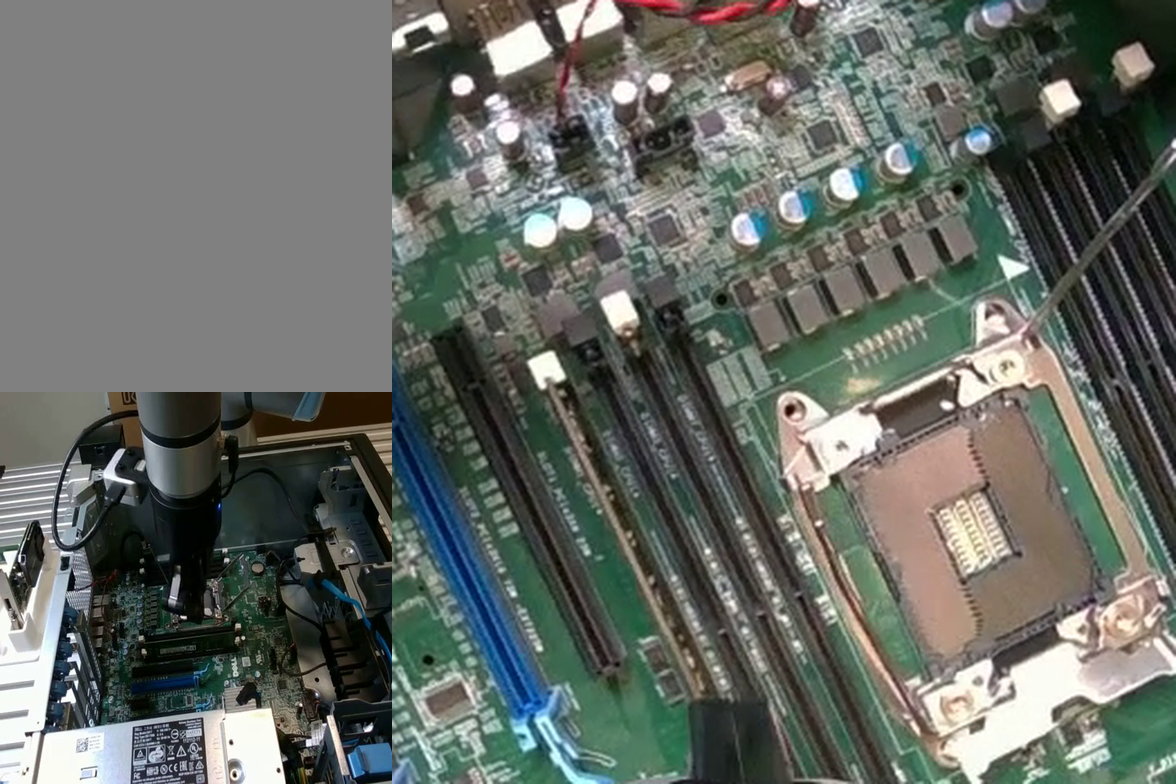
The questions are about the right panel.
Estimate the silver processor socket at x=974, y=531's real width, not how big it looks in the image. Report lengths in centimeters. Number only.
8
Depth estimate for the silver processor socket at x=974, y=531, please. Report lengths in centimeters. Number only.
22
